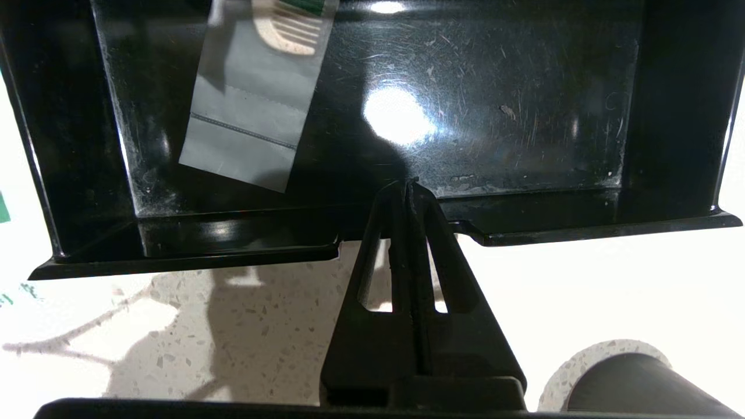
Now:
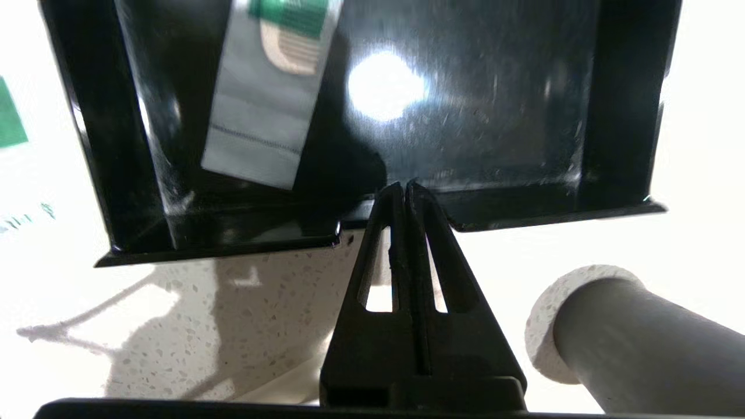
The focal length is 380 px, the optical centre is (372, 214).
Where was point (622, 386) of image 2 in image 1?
out of view
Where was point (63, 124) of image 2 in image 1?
hidden
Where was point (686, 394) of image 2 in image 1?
out of view
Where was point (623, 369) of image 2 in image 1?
out of view
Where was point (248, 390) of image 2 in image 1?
out of view
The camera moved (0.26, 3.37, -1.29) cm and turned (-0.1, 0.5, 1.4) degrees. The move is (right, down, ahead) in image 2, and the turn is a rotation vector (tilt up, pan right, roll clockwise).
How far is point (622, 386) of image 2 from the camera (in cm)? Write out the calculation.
In image 1: out of view, so can't triangulate
Depth by eye ~ 16.1 cm
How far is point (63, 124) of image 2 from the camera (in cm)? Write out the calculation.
In image 1: hidden, so can't triangulate
Depth by eye ~ 15.4 cm
